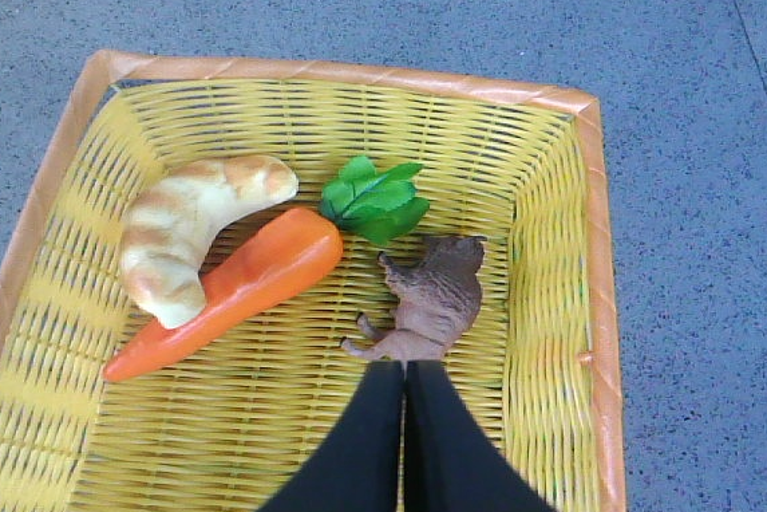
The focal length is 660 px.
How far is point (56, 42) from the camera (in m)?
0.448
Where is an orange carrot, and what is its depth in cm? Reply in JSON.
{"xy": [296, 249], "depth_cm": 35.1}
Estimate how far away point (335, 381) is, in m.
0.362
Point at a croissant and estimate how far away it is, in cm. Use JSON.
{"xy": [174, 220], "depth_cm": 34.1}
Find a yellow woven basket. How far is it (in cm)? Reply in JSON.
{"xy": [109, 481], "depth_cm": 33.5}
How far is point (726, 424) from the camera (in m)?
0.368
